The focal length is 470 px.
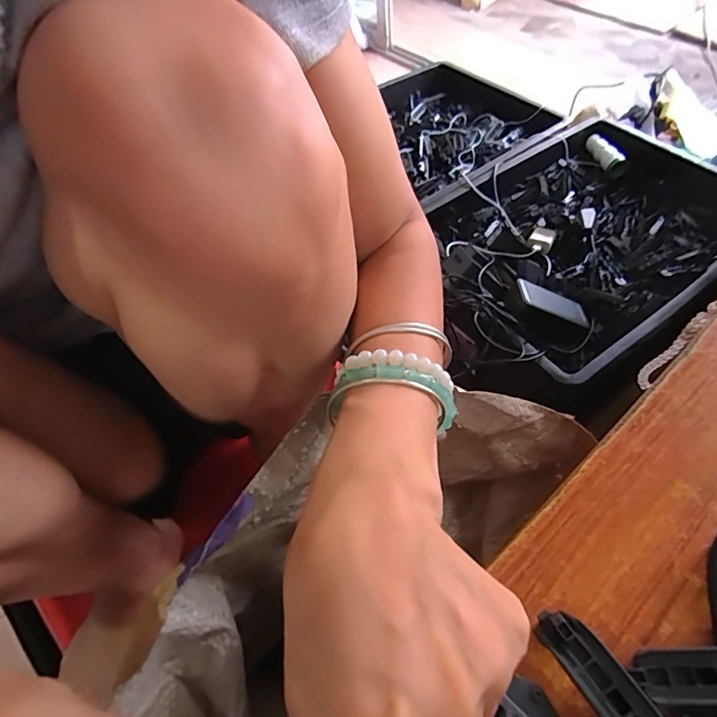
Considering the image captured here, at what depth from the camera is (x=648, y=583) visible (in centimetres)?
20.4

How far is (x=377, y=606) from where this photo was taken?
13.9cm

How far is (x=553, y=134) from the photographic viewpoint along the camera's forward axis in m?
0.926

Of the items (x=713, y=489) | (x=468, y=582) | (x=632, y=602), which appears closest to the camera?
(x=468, y=582)

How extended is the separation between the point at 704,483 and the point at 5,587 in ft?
1.153

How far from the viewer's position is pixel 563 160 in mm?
923

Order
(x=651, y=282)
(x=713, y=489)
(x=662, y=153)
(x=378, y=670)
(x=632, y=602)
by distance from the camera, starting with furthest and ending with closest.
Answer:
1. (x=662, y=153)
2. (x=651, y=282)
3. (x=713, y=489)
4. (x=632, y=602)
5. (x=378, y=670)

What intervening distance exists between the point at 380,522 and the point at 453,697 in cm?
5.4

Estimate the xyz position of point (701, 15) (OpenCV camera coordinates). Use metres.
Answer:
(1.486, -1.484, 1.910)

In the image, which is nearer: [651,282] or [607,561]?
[607,561]

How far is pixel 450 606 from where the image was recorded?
5.65 inches

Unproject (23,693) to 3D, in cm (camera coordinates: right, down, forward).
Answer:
(-10.7, 10.8, 16.0)

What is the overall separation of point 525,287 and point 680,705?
551 mm

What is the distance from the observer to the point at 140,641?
229 mm

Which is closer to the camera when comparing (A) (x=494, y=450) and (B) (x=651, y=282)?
(A) (x=494, y=450)

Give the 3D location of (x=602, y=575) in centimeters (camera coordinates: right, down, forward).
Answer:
(11.2, 10.0, 20.7)

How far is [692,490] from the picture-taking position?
0.737 ft

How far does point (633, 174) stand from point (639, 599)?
95.3 cm

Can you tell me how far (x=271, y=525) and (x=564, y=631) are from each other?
16.6 cm

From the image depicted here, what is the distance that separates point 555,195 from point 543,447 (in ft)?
2.416

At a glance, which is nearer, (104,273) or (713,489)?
(104,273)

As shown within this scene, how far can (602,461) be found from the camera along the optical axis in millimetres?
239

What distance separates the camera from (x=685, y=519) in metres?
0.218
